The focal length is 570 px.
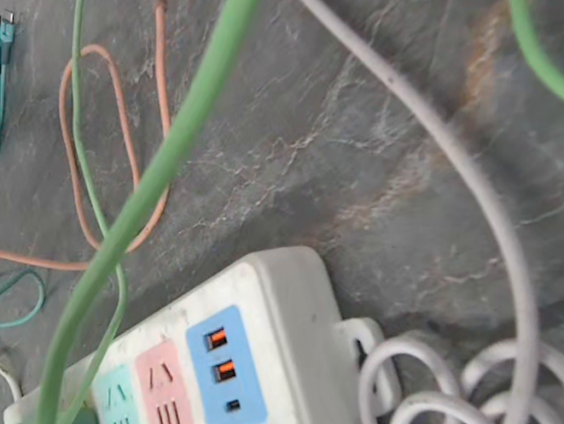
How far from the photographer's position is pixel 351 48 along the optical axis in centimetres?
17.1

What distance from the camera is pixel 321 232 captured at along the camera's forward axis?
0.636 feet

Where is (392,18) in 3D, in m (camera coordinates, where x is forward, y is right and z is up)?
(0.170, 0.029, 0.051)

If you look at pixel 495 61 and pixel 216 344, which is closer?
pixel 495 61

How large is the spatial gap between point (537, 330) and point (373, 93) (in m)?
0.07

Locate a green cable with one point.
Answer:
[100,262]

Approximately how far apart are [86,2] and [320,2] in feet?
0.62

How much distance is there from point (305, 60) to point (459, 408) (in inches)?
4.31

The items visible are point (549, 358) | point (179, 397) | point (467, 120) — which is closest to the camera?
point (549, 358)

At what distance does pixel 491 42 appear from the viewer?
0.15 metres

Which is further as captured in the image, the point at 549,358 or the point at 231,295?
the point at 231,295

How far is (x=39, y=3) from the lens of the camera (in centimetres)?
36.7

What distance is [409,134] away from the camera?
0.17m

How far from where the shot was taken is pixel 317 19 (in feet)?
0.62

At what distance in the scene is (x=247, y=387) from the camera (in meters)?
0.18

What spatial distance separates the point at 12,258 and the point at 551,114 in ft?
1.24

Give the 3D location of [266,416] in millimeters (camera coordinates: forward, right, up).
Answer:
(173, -6, -58)

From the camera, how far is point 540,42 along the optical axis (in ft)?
0.47
